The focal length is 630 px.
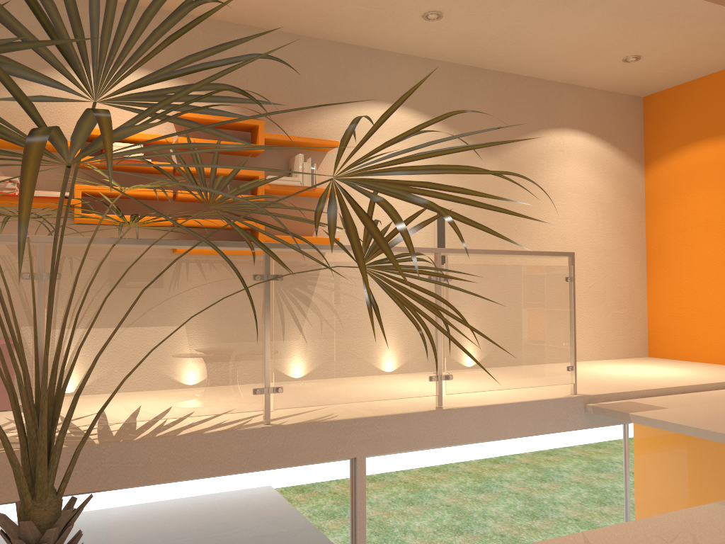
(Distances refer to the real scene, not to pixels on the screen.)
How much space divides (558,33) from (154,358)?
3.78 metres

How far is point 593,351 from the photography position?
5.91 metres

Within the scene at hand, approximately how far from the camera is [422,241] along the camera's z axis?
5.15m

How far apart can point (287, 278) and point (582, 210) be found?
3.74 meters

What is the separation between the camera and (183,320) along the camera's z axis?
292 cm

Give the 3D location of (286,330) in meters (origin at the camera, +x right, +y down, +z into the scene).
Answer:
(-0.38, 0.29, 3.13)

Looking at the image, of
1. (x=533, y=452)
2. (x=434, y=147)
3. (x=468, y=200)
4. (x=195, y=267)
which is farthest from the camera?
(x=434, y=147)

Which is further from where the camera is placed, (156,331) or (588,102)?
(588,102)

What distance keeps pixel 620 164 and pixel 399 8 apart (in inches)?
119

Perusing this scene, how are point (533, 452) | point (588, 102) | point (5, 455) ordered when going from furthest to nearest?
point (588, 102), point (533, 452), point (5, 455)

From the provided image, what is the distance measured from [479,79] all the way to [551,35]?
2.64 ft

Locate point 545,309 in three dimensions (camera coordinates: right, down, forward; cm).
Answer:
(112, 23, 385)

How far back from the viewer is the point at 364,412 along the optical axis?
11.1 ft

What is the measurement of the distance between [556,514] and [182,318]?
2559 mm

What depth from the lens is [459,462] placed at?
140 inches

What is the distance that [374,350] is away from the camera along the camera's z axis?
10.9 feet

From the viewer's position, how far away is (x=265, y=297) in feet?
10.2

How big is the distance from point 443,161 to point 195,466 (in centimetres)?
332

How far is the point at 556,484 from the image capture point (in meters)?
3.85

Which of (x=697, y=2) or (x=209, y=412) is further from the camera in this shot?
(x=697, y=2)

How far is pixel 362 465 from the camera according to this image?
128 inches

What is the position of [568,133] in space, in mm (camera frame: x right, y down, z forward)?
(1929, -1294, 5869)
